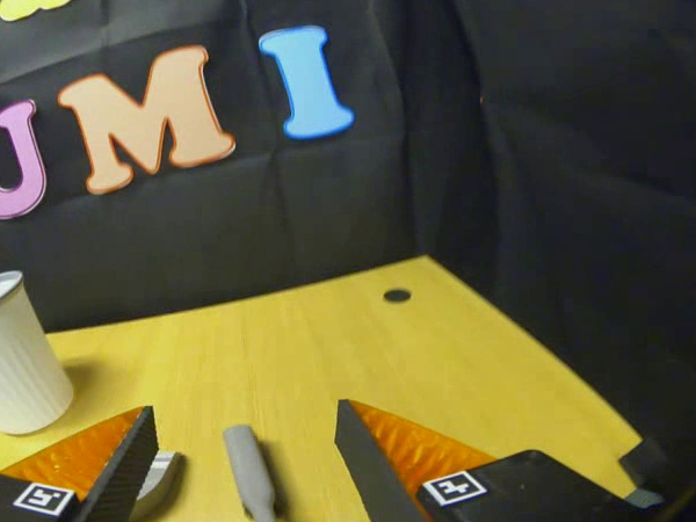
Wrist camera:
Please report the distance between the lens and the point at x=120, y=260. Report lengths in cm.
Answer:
46.5
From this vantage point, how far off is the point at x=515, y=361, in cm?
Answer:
34.6
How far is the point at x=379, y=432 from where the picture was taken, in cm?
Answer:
12.1
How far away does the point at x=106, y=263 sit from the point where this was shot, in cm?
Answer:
46.1
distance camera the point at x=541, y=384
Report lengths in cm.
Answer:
30.5
